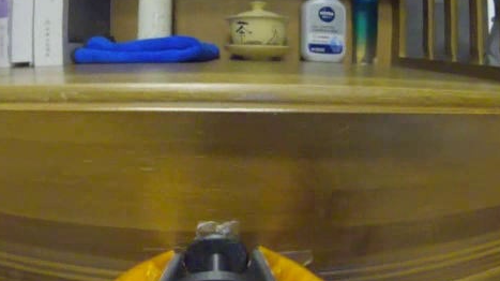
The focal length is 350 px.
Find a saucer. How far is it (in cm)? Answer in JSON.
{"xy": [257, 53], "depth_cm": 40.2}
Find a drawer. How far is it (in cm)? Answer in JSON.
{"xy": [212, 179], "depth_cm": 12.8}
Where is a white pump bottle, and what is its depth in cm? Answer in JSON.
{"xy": [323, 20], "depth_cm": 42.7}
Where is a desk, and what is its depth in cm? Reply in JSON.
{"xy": [223, 88], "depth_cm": 12.7}
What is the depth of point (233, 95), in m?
0.125
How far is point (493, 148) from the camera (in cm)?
12.4
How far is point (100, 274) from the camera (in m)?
0.136
